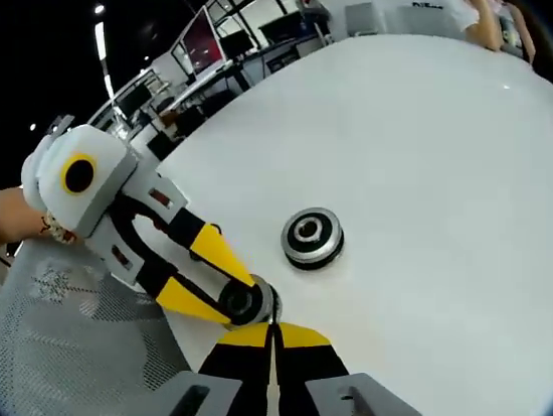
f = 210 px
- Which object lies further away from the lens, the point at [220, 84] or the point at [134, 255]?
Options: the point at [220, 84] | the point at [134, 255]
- the point at [220, 84]
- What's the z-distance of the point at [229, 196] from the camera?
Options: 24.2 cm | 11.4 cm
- 24.2 cm
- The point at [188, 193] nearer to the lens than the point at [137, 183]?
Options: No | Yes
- No
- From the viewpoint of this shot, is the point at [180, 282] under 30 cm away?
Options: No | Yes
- Yes
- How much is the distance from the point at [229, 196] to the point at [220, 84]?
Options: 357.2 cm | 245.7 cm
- 245.7 cm
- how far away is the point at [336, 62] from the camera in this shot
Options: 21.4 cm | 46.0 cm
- 46.0 cm
